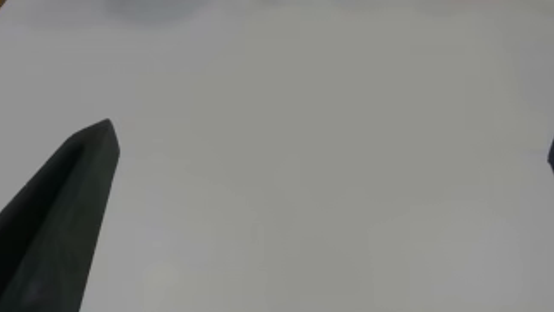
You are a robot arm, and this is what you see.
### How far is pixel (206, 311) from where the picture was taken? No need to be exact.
~26 centimeters.

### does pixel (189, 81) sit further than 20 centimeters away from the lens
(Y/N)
Y.

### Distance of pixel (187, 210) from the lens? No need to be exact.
~30 centimeters.

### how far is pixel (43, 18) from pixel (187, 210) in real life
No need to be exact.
~25 centimeters.

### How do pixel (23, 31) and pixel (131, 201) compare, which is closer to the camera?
Pixel (131, 201).

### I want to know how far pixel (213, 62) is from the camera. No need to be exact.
~40 centimeters.

